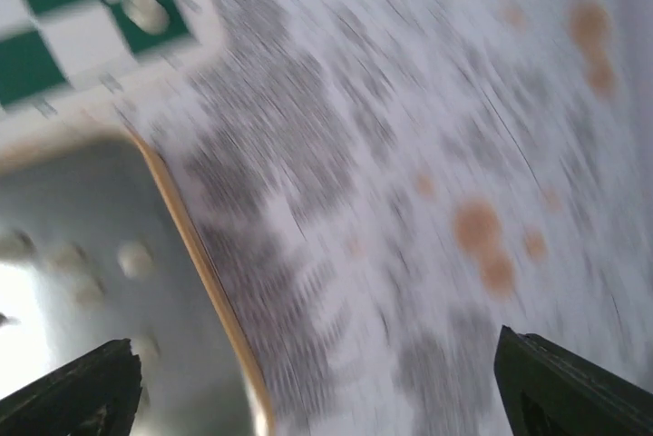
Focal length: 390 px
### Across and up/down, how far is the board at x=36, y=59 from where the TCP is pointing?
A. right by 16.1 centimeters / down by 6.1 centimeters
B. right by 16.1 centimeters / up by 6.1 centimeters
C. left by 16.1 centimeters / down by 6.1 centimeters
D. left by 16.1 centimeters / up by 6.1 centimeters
D

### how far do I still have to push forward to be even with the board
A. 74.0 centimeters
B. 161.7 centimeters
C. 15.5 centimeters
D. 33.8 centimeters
C

